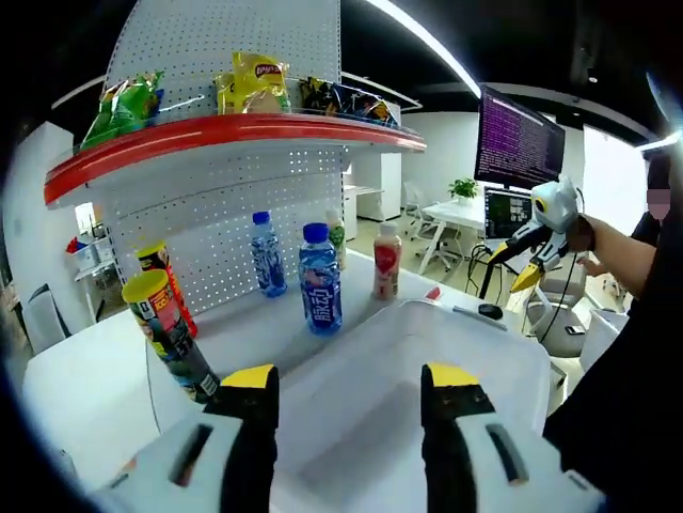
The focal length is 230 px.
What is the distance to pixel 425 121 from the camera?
13.421ft

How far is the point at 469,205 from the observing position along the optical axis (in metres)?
2.49

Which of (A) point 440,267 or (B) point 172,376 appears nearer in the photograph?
(B) point 172,376

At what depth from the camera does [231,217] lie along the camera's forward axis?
49.2 cm

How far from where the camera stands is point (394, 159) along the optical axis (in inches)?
166.48

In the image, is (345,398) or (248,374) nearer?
(248,374)

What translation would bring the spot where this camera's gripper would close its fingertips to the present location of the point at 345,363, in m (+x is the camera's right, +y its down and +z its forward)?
(-0.003, 0.113, 0.204)

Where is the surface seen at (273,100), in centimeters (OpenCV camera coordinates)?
(-11.9, -25.2, 27.8)

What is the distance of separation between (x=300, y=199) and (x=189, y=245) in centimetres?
33.2

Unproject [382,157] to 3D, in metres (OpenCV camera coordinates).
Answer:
(0.651, -1.971, 3.999)

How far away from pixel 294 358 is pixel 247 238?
0.33 metres

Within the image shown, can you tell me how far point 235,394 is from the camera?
0.228 ft

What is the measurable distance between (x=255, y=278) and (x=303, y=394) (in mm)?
389

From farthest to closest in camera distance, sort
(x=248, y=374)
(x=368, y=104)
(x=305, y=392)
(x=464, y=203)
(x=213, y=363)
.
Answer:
(x=464, y=203) > (x=368, y=104) > (x=213, y=363) > (x=305, y=392) > (x=248, y=374)

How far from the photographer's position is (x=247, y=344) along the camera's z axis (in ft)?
1.26

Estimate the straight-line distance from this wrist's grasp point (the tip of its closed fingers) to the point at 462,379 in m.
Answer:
0.07

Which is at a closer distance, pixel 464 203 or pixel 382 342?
pixel 382 342

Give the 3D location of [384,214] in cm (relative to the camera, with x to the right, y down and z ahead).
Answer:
(72.7, -92.5, 446.3)

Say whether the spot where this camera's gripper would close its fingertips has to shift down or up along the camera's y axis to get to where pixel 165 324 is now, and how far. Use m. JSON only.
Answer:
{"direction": "down", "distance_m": 0.024}

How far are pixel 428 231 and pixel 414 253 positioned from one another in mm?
419

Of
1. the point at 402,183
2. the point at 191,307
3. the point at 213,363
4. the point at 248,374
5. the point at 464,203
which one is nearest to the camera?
the point at 248,374

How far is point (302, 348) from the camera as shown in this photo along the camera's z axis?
1.252ft

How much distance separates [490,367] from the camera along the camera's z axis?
0.32 meters

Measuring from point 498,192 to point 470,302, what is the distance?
48.5 cm

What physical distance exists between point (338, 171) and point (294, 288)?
38.6 cm

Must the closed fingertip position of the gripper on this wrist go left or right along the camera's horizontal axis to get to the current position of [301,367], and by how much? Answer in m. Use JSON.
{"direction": "left", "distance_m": 0.060}

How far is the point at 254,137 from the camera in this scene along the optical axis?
0.696ft
